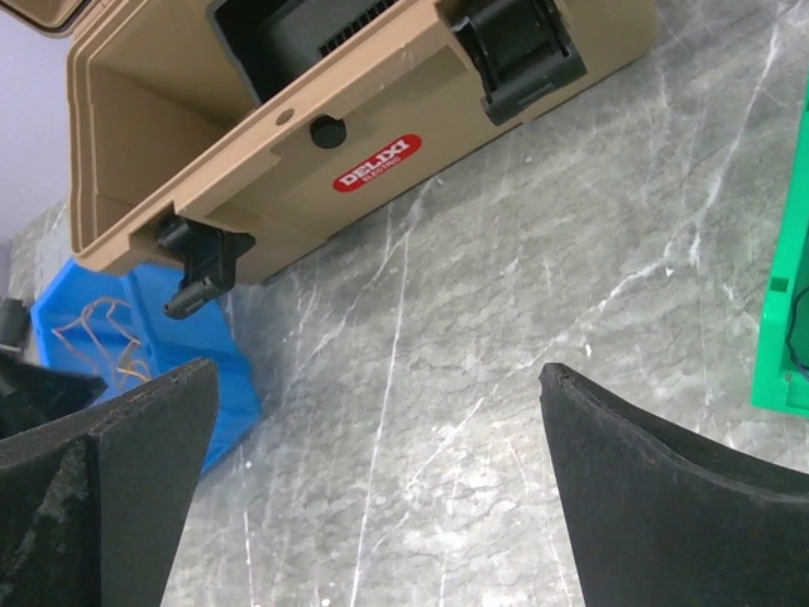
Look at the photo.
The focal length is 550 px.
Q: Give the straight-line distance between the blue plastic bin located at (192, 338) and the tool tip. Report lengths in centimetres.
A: about 39.8 cm
